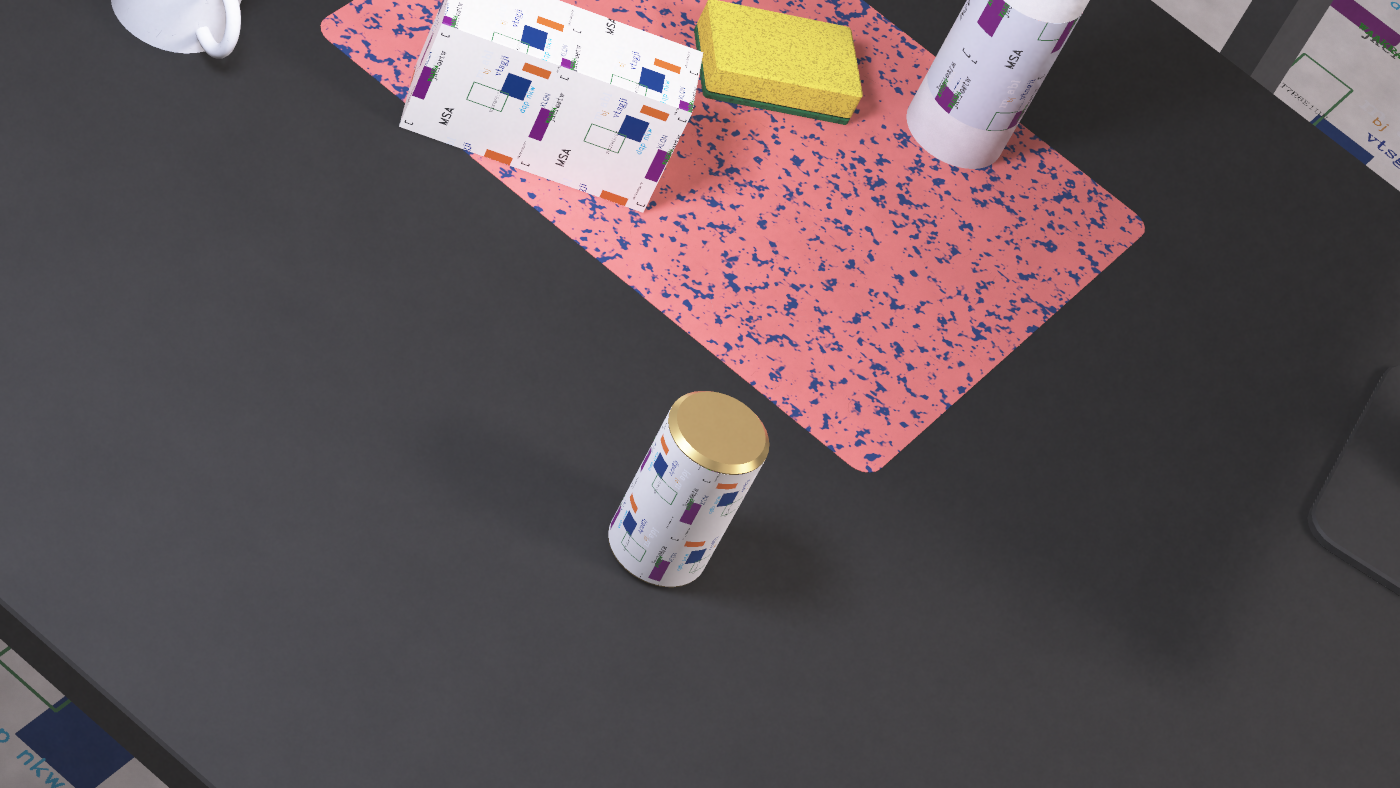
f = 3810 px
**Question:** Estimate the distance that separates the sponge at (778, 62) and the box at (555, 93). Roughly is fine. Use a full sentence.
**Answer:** The estimated distance from the box at (555, 93) to the sponge at (778, 62) is 0.2 metres.

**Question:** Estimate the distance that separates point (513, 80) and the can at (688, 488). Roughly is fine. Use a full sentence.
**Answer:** The estimated distance from the can at (688, 488) to point (513, 80) is 0.4 metres.

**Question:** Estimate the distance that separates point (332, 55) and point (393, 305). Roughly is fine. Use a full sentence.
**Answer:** The estimated distance from point (393, 305) to point (332, 55) is 0.2 metres.

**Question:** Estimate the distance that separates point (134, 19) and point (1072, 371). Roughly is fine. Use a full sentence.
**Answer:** The estimated distance from point (1072, 371) to point (134, 19) is 0.7 metres.

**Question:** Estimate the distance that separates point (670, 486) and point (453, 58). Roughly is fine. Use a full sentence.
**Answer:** The estimated distance from point (453, 58) to point (670, 486) is 0.4 metres.

